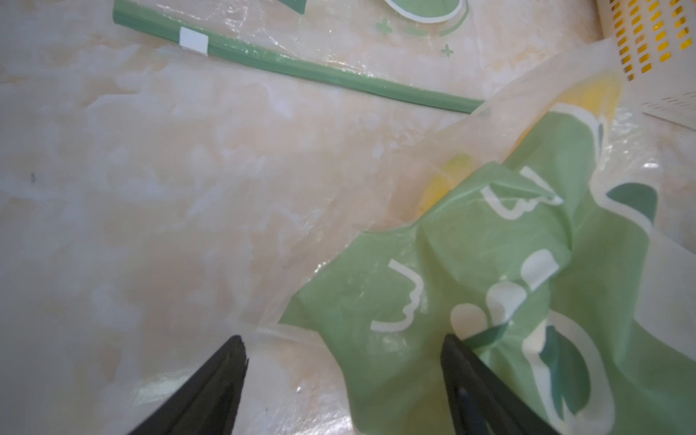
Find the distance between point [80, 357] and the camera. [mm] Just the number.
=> 112
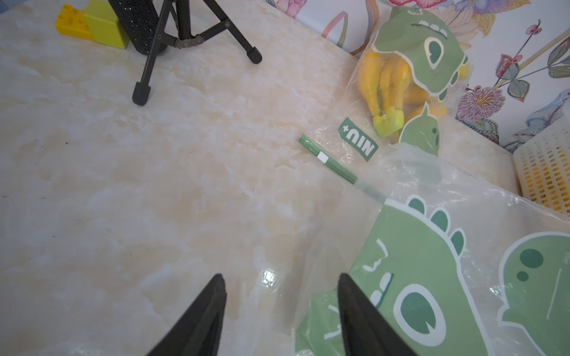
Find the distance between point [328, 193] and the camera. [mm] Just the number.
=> 254
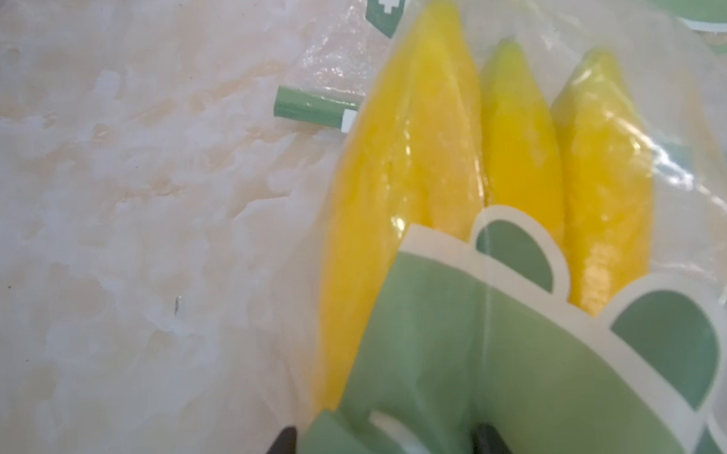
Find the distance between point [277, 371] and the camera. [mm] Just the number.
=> 162
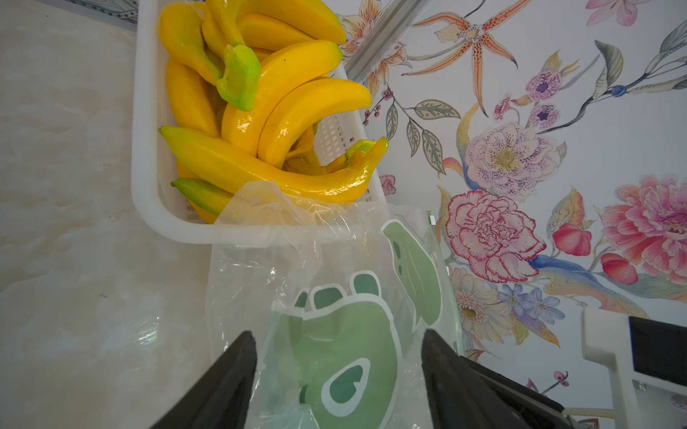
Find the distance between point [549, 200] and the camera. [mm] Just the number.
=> 347
